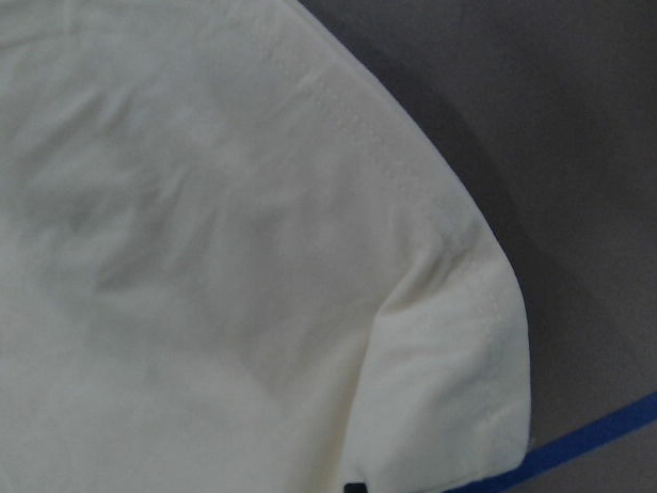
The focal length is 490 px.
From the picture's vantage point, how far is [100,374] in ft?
0.743

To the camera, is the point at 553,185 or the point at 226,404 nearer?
the point at 553,185

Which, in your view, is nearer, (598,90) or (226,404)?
(598,90)

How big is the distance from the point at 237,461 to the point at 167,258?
0.092m

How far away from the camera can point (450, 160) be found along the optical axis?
18.7 cm

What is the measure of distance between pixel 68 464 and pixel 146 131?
0.505 feet

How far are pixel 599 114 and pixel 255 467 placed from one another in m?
0.193

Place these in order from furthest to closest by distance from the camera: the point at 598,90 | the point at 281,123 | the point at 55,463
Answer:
1. the point at 55,463
2. the point at 281,123
3. the point at 598,90

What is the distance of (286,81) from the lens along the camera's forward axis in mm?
195

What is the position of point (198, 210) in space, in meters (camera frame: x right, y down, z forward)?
(-0.054, -0.015, 0.207)

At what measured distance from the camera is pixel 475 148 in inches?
7.24

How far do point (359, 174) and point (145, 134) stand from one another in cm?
9.0

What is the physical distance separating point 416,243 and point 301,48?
0.290ft

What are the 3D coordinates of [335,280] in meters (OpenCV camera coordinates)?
(0.003, 0.014, 0.200)

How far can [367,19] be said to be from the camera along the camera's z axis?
7.32 inches

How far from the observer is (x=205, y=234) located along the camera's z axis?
8.23 inches

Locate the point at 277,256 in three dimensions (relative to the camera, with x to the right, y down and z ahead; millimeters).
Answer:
(-21, 4, 205)

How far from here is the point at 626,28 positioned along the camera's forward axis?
168 millimetres

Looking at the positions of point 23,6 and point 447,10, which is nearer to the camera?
point 447,10

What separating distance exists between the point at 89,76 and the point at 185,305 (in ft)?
0.344

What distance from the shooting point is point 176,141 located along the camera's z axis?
203mm

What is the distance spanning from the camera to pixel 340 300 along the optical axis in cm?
20.0

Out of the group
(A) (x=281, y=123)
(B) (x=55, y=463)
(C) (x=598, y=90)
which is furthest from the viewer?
(B) (x=55, y=463)
